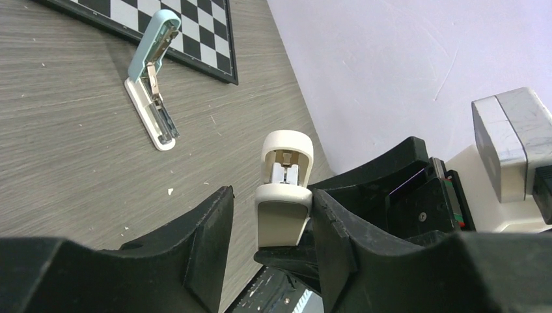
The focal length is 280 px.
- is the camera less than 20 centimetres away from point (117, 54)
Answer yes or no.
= no
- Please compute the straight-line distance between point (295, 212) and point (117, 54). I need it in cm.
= 35
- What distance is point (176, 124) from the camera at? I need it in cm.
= 42
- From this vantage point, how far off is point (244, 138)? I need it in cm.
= 54
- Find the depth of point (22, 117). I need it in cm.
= 27
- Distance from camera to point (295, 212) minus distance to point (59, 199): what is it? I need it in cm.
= -13
